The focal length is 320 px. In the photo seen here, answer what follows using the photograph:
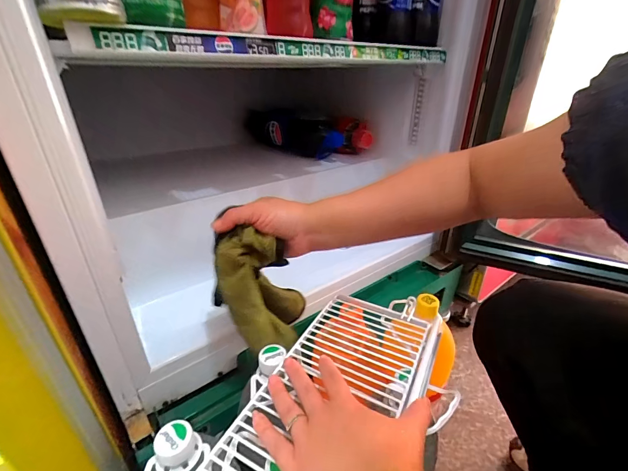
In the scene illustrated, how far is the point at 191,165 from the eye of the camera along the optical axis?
3.271 feet

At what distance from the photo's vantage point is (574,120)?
230mm

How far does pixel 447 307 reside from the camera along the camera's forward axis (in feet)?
2.61

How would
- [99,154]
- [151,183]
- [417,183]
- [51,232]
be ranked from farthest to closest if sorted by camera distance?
[151,183], [99,154], [417,183], [51,232]

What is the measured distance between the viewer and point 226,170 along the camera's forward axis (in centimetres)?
104.0

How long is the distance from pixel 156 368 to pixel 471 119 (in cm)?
68.1

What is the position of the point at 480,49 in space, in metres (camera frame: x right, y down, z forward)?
(0.305, -0.340, 0.584)

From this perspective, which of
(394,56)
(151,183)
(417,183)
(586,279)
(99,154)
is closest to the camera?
(417,183)

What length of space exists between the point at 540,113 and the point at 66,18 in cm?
71.9

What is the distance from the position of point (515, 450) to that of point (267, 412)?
507mm

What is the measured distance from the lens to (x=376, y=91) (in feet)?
2.42

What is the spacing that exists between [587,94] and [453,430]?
0.62 m

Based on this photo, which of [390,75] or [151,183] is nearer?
[390,75]

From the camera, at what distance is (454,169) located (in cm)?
35.4

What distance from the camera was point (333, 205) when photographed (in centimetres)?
36.4

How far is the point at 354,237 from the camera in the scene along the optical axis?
0.37 m

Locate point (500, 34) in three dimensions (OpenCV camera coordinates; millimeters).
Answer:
(302, -326, 517)

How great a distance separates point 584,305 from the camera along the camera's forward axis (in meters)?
0.37

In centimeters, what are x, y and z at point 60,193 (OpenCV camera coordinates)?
(-23.0, -3.8, 29.1)

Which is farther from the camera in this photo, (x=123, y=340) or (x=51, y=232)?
(x=123, y=340)

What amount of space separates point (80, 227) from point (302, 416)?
27.2cm

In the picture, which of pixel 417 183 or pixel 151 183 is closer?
pixel 417 183

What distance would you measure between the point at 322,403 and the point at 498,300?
0.27 meters
